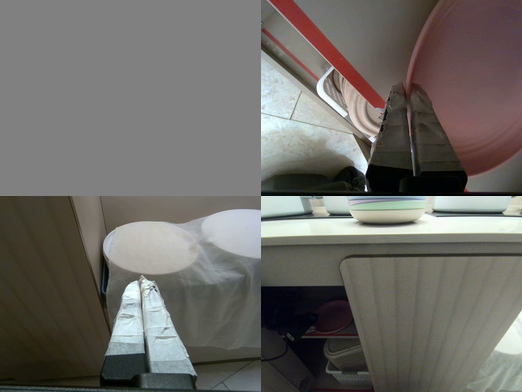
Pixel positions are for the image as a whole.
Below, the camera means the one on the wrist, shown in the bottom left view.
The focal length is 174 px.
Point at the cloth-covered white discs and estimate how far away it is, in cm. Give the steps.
Pixel: (152, 246)
Edges: (111, 244), (199, 251)
Size in pixels = √((199 - 111)² + (251 - 244)²) = 88 px
True size ≈ 20.7 cm
Depth = focal length · true size / size in pixels = 174 · 20.7 / 88 = 40.9 cm
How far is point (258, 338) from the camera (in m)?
0.510
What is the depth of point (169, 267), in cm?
36.6
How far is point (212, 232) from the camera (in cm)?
43.7
